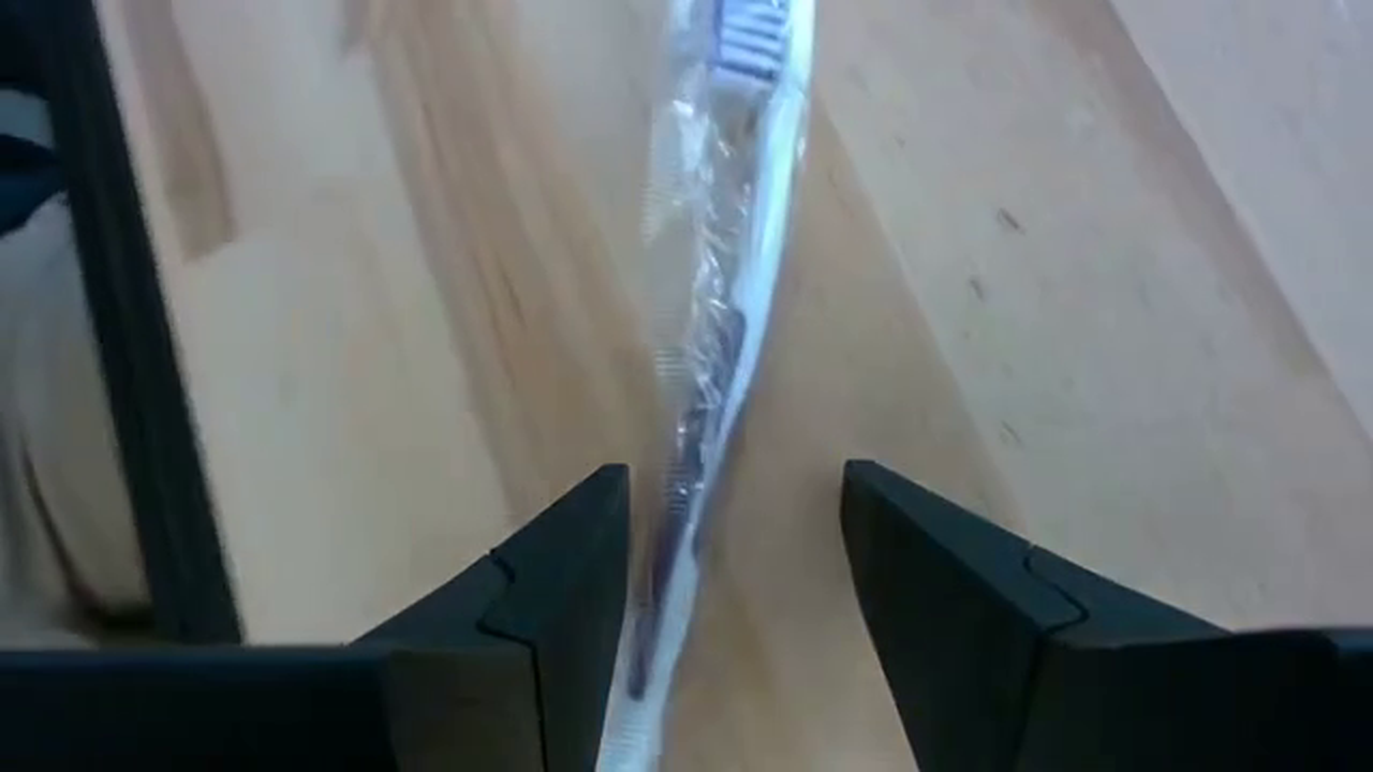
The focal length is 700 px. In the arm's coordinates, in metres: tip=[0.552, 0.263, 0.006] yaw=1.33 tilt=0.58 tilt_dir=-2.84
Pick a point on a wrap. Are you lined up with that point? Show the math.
Wrap: pixel (642, 642)
Where the gripper would land: (750, 499)
Offset right in the image ≈ -0.016 m
Offset up in the image ≈ -0.022 m
Image right, in the arm's axes = (cos(yaw), sin(yaw)) = (cos(1.33), sin(1.33)) = (0.238, 0.971)
Image up, in the arm's axes = (-sin(yaw), cos(yaw)) = (-0.971, 0.238)
Move = offset right × image right + offset up × image up = -0.016 × (0.238, 0.971) + (-0.022) × (-0.971, 0.238) = (0.018, -0.021) m
Goal = tip + move = (0.552, 0.263) + (0.018, -0.021) = (0.570, 0.242) m
Length of the move = √(0.018² + (-0.021)²) = 0.028 m
Lined up (within 0.02 m)? 0.028 ≥ 0.02, so no
